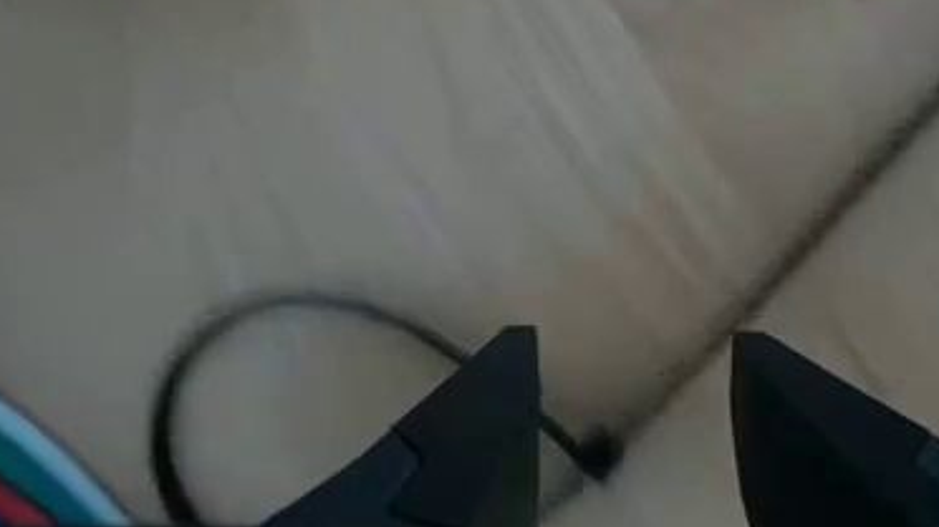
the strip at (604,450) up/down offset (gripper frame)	Down by 2.7 cm.
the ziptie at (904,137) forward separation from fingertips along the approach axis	2.9 cm.
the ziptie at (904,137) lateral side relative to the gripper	Right.
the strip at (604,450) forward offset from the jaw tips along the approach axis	1.9 cm.
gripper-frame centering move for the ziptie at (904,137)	Right by 4.6 cm; up by 2.4 cm.
